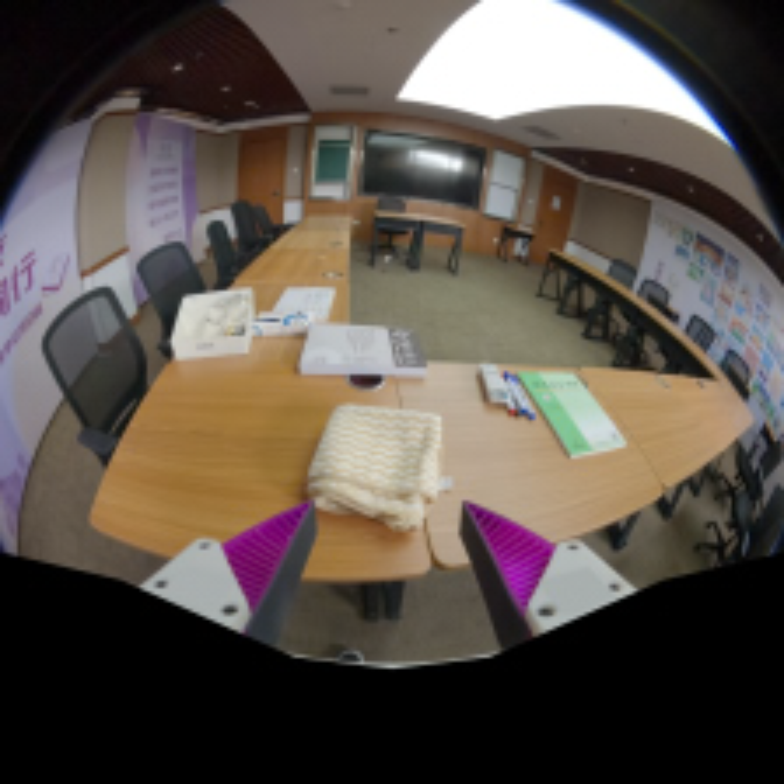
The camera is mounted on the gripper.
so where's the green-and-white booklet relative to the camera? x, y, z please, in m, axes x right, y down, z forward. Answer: 0.436, 0.087, 0.601
